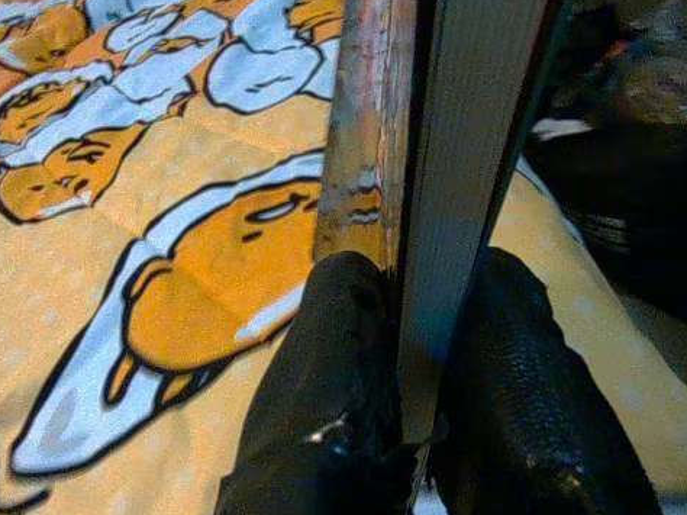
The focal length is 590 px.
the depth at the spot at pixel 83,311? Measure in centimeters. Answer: 34.1 cm.
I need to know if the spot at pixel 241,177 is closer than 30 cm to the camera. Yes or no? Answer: No.
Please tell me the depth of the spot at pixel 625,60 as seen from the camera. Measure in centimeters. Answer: 92.5 cm.
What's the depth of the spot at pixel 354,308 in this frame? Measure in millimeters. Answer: 72 mm.
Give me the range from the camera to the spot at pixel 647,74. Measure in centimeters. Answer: 87.6 cm.
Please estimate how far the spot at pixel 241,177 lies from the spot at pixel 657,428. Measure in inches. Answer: 10.8 in.
